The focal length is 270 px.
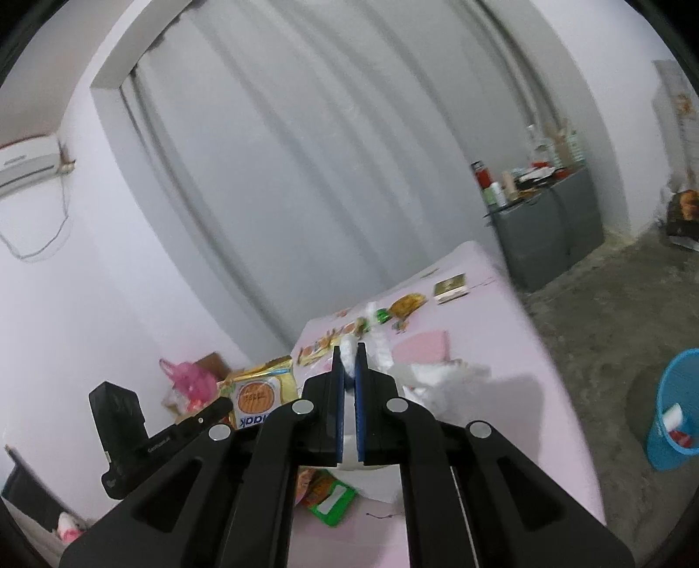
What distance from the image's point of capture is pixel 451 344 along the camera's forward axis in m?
0.425

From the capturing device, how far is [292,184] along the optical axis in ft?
3.656

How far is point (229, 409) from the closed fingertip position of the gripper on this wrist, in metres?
0.176

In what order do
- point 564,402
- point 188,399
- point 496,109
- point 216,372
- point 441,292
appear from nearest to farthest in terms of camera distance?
point 564,402, point 441,292, point 496,109, point 188,399, point 216,372

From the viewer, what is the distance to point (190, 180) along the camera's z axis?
3.735 feet

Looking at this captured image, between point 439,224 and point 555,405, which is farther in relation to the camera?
point 439,224

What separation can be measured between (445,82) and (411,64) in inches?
6.69

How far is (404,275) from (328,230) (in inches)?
15.96

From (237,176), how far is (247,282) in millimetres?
552

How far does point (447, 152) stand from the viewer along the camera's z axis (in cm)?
94.6

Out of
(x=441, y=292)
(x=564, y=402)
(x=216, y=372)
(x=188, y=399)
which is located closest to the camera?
(x=564, y=402)

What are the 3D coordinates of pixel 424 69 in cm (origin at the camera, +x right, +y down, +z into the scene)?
(34.1, -96.6, 85.9)

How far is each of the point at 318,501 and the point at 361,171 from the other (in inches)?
43.63

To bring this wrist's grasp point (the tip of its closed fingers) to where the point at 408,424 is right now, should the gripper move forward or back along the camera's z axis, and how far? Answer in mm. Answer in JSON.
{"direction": "back", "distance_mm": 60}

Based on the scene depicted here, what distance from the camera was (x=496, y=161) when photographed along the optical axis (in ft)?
3.344

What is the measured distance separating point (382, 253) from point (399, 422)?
1166mm

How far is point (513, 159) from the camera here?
1004 mm

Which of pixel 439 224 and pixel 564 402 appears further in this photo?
pixel 439 224

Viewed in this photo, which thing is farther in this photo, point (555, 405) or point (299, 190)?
point (299, 190)

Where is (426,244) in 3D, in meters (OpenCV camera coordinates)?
(0.346, -0.189, 1.126)

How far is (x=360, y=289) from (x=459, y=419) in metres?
1.011

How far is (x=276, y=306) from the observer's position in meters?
1.372

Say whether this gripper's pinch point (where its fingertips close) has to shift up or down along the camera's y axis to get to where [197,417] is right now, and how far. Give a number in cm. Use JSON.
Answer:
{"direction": "down", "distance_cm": 8.7}

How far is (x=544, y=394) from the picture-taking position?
0.782 ft

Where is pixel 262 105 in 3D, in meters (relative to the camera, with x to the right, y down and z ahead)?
(-0.383, -0.832, 0.970)

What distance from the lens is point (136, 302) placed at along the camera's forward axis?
1.174 metres

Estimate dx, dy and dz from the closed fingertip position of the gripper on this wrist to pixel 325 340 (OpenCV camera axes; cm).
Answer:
(-5.5, 9.4, 54.4)
